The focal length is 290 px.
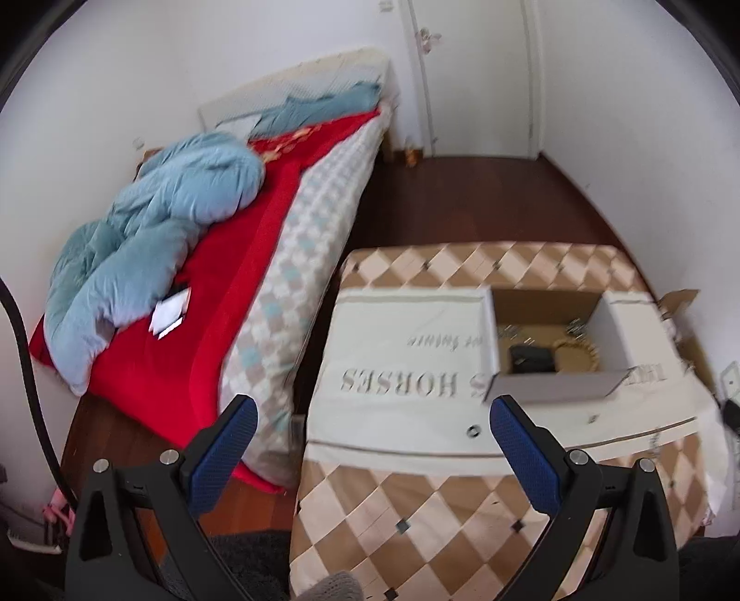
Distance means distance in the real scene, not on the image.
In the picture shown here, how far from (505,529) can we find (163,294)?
0.68 meters

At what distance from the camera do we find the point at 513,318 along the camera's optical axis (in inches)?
13.81

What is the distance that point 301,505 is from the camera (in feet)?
0.84

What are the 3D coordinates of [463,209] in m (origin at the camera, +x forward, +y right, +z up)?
(1.374, 0.481, 0.551)

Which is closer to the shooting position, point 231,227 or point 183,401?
point 183,401

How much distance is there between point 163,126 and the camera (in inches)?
57.50

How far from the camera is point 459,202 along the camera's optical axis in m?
1.42

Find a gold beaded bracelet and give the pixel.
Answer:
(581, 354)

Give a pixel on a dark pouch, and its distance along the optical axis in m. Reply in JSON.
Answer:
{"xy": [531, 358], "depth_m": 0.270}

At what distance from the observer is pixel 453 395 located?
12.42 inches

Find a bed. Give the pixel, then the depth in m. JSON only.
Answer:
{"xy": [259, 241], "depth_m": 0.523}

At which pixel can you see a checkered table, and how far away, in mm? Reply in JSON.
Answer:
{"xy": [416, 518], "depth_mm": 231}

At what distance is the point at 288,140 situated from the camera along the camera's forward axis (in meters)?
1.25

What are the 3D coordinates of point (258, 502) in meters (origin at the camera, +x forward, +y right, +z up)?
(0.682, -0.349, -0.581)

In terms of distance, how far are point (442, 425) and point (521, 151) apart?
7.520ft

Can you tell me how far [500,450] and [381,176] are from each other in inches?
74.25

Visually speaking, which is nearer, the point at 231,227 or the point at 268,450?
the point at 268,450

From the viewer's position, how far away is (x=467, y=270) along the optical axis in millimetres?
442

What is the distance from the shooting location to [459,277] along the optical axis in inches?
17.11

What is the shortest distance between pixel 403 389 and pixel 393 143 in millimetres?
2095

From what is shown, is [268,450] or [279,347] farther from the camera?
[279,347]

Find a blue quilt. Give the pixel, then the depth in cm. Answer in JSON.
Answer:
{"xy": [153, 231], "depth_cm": 49.1}

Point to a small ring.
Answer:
[473, 431]
